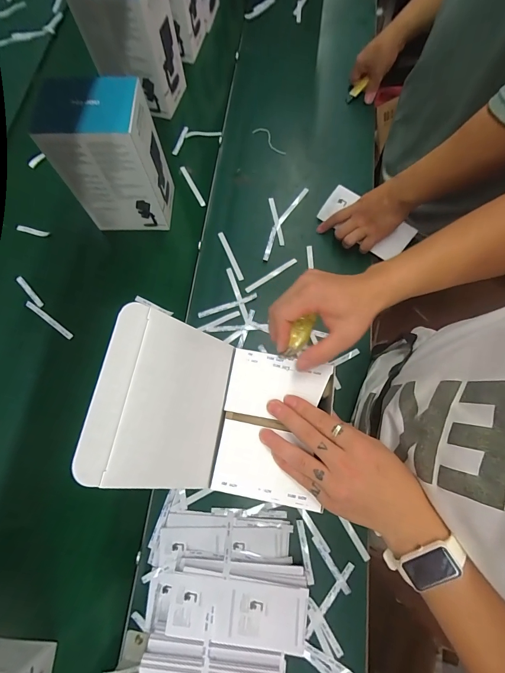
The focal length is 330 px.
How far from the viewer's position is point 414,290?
35.4 centimetres

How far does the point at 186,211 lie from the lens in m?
0.737

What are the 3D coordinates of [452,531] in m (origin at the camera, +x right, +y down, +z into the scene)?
(0.169, 0.165, 0.279)

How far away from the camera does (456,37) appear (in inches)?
18.96

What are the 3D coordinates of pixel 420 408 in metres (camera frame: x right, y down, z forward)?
(0.162, 0.070, 0.320)

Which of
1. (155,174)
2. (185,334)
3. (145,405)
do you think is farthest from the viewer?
(155,174)

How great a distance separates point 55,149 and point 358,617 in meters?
0.834

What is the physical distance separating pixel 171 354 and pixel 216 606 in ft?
1.263

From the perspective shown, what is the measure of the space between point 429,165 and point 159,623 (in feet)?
2.517

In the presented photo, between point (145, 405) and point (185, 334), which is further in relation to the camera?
point (185, 334)

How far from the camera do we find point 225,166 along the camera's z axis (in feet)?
2.421

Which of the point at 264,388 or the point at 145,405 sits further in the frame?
the point at 264,388

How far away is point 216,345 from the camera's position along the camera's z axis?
349 mm

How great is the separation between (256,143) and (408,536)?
77.5 centimetres

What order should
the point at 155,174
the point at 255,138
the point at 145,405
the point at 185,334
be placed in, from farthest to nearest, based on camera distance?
the point at 255,138
the point at 155,174
the point at 185,334
the point at 145,405

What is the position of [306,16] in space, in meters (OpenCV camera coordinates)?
(0.152, -0.905, 0.935)

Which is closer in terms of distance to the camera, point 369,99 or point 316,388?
point 316,388

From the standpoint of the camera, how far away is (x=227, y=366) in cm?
36.1

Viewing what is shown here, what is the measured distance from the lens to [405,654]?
0.724 m

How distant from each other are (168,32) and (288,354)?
2.550 feet

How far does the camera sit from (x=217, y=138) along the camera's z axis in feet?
2.605

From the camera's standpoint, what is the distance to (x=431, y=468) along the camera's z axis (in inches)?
11.62

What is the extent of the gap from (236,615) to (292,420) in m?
0.325
